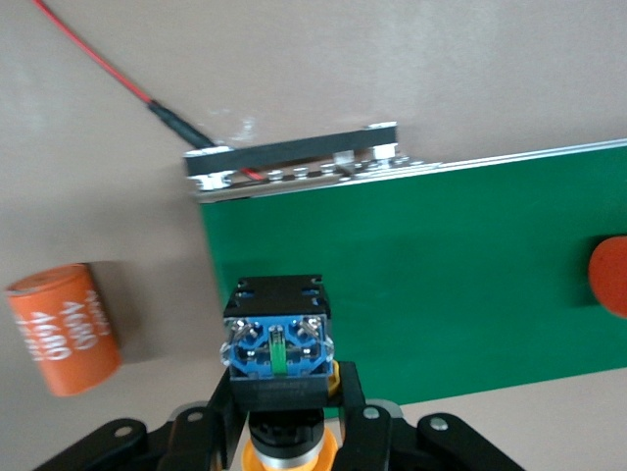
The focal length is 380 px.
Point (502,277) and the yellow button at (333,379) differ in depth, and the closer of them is the yellow button at (333,379).
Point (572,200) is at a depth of 21.5 centimetres.
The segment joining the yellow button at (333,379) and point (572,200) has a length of 17.6 centimetres.
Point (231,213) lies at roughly 20.5 centimetres from the camera.
